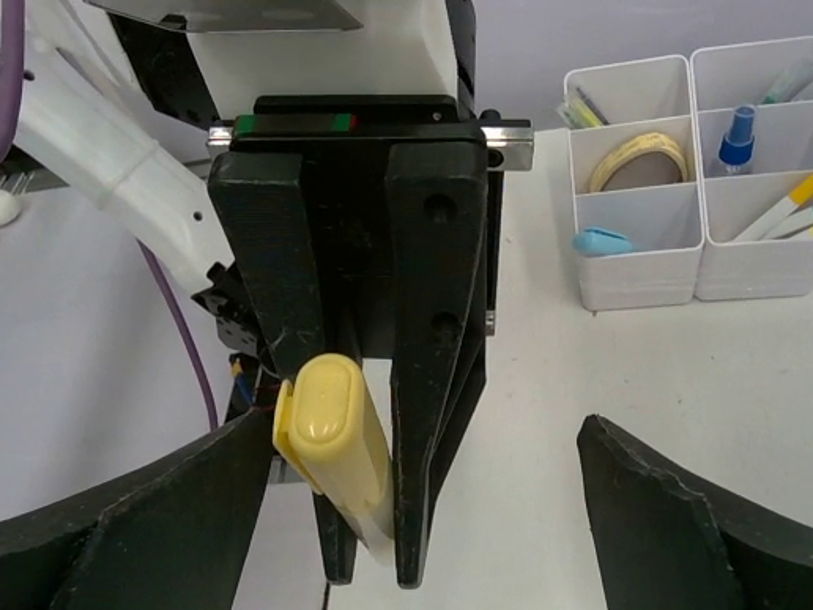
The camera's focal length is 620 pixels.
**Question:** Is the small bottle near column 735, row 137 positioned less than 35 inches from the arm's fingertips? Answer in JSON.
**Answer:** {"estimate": true}

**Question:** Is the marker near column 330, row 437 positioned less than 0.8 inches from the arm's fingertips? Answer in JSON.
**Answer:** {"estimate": false}

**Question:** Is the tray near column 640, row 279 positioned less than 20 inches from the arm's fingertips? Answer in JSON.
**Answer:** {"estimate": true}

